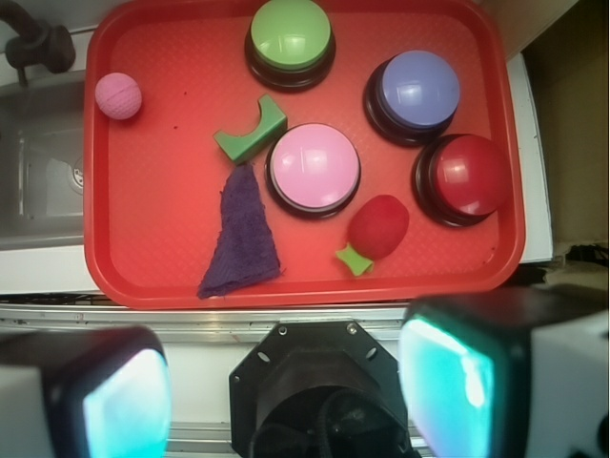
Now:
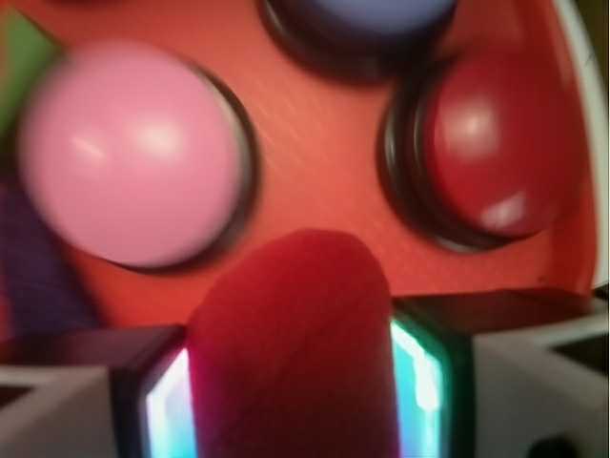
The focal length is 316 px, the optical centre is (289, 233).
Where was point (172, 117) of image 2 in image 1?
[337, 156]
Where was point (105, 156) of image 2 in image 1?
[310, 167]
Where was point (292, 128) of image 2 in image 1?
[374, 163]
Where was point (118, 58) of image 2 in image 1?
[318, 131]
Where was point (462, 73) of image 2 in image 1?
[449, 147]
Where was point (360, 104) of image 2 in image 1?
[405, 155]
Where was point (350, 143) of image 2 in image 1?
[399, 172]
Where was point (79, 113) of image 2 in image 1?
[301, 150]
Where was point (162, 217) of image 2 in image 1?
[329, 193]
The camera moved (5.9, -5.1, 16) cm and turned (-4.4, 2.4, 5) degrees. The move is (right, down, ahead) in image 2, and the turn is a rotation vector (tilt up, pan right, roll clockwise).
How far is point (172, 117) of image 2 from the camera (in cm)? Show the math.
In image 1: (337, 156)
Lens distortion: small
Without the rotation = (337, 156) rotated by (4.4, -2.4, -5) degrees = (316, 127)
Parallax in x = 316 - 172 = 144 px
Pixels from centre = 316 - 289 = 27 px
Depth = (focal length * move right - pixels from centre * move ahead) / parallax = (316 * 5.9 - 27 * 16) / 144 = (1864.4 - 432) / 144 = 1432.4 / 144 = 9.9 cm
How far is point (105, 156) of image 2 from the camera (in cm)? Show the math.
In image 1: (310, 167)
Lens distortion: too large to triangulate
Estimated depth: about 9.6 cm
